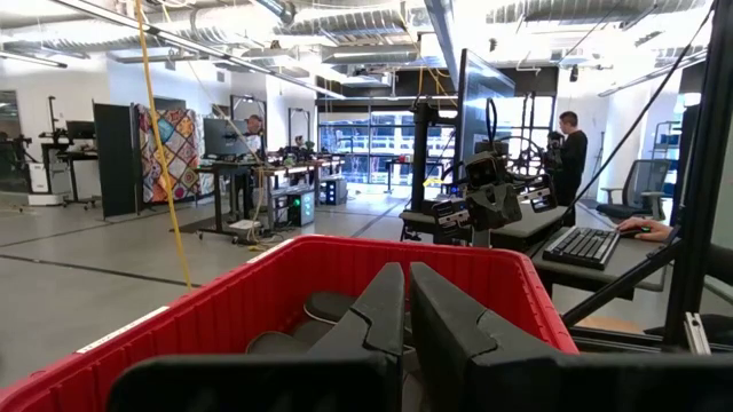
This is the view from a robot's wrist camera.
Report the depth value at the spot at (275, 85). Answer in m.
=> It's 6.272 metres away.
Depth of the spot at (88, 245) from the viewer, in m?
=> It's about 4.407 metres away.
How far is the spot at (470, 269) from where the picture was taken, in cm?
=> Approximately 63.3 centimetres.
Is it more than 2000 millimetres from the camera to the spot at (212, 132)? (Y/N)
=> Y
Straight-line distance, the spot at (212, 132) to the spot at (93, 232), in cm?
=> They're about 217.4 centimetres apart.
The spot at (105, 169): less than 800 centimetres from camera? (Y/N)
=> Y
